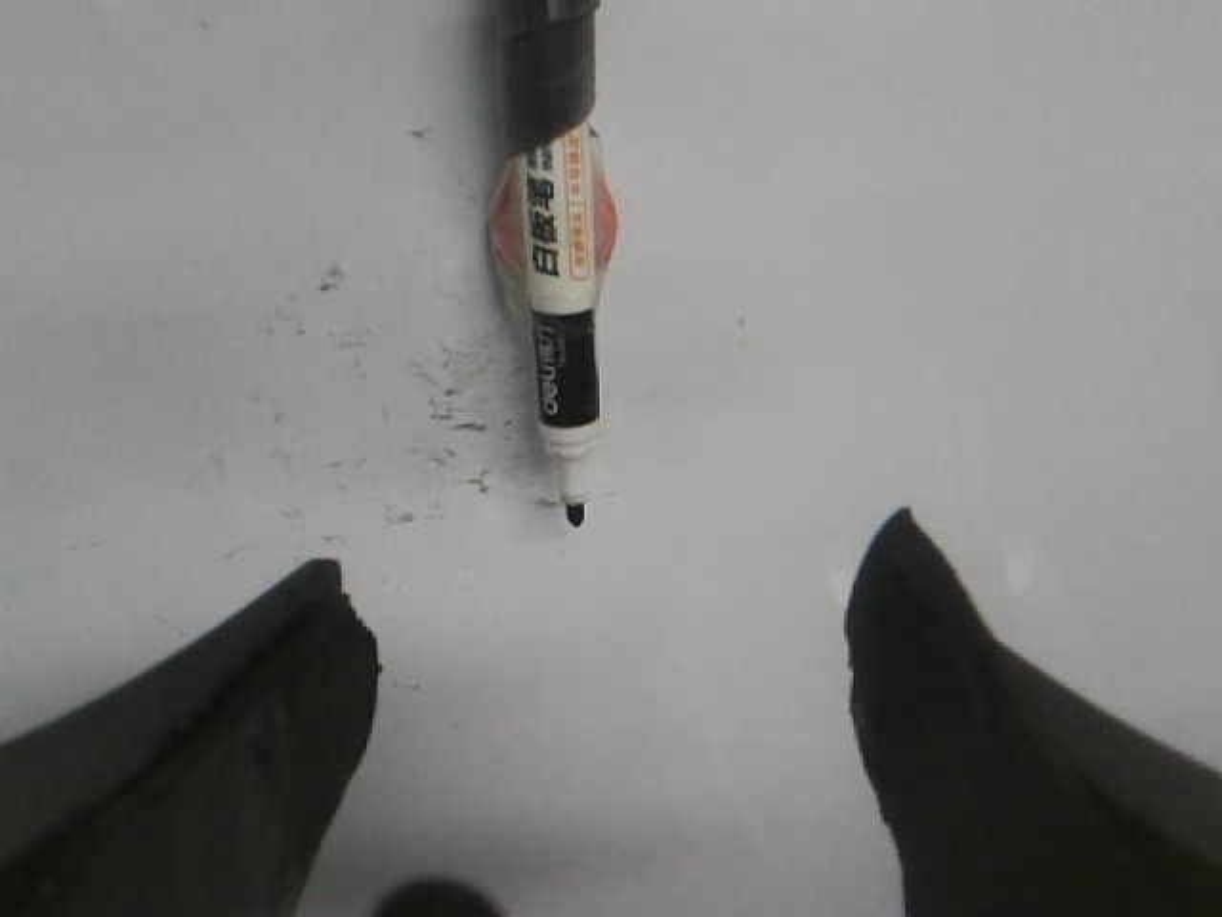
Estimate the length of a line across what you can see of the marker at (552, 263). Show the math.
True span ≈ 2.5 cm
Edges: (499, 263), (604, 263)
Span in pixels = 604 - 499 = 105 px
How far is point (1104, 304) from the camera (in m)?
0.241
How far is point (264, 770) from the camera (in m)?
0.091
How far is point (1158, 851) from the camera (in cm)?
6.6
